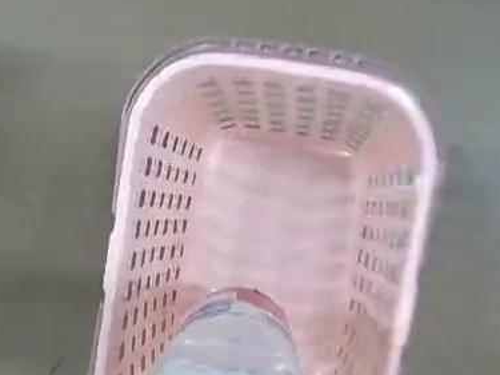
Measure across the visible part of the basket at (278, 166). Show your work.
Physical span ≈ 19.2 cm
Edges: (109, 240), (416, 278)
Apparent span = √((416 − 109)² + (278 − 240)²) = 309 px
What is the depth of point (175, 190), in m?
0.41
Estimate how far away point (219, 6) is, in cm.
47.2
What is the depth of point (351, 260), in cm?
47.0
